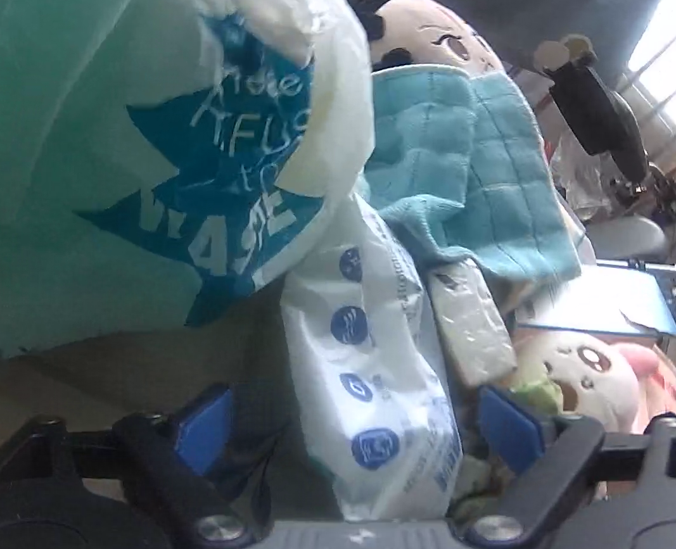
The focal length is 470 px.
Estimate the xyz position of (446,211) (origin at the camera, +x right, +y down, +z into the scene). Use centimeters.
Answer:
(4.9, -2.9, 20.9)

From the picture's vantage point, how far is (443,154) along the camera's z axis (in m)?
0.223

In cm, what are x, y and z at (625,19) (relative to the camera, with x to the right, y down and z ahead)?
(83.3, -76.4, 104.6)

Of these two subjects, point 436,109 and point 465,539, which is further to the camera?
point 436,109

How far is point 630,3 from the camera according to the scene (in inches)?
39.55

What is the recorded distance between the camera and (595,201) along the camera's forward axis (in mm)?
1220

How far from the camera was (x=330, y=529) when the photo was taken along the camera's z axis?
6.1cm

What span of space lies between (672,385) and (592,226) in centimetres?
68.4

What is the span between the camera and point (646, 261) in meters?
0.776

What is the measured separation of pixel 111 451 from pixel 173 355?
0.090m

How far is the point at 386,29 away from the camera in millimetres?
276

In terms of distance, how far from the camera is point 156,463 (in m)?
0.077

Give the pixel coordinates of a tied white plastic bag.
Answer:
(90, 102)

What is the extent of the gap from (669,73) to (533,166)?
1.484 meters

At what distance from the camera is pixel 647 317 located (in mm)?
280

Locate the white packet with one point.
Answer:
(381, 387)

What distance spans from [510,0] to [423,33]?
1105 millimetres

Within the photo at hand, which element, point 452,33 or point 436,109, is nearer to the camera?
point 436,109
